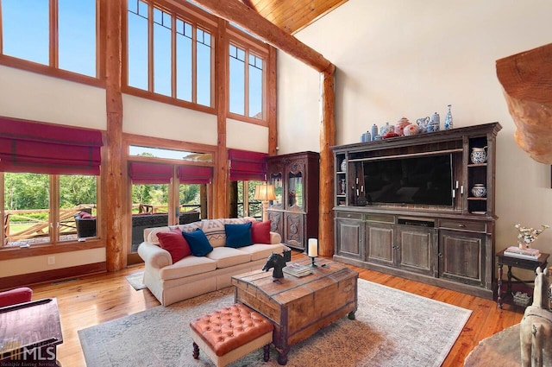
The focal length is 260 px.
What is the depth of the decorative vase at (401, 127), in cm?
418.8
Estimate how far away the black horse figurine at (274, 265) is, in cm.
262.6
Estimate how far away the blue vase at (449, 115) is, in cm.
371.9
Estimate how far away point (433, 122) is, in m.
3.82
